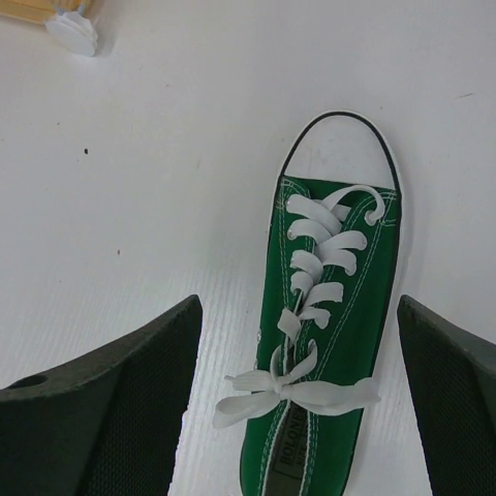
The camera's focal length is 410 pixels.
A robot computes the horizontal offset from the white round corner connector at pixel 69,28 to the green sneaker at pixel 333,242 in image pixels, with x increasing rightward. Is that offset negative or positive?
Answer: positive
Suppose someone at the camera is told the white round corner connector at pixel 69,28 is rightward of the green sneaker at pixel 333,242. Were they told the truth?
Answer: no
